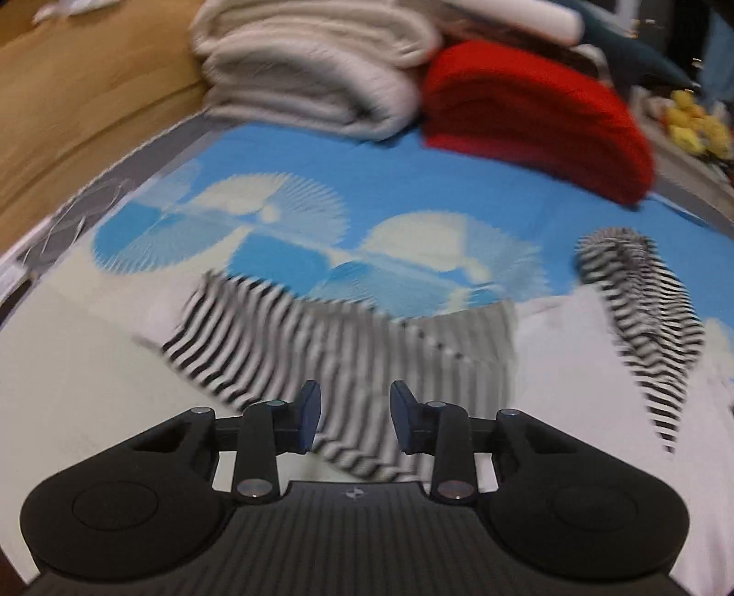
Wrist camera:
Is the spot at pixel (x=326, y=164) nearer to the camera than the spot at pixel (x=337, y=218), or the other way round?
spot at pixel (x=337, y=218)
Hey, which is nearer the camera, the spot at pixel (x=555, y=110) or the spot at pixel (x=91, y=388)?
spot at pixel (x=91, y=388)
How far from the camera would you say the spot at pixel (x=299, y=205) is in cm? Digits only.
47.0
From the camera's point of view, which is nearer: the spot at pixel (x=115, y=74) or the spot at pixel (x=369, y=449)?
spot at pixel (x=369, y=449)
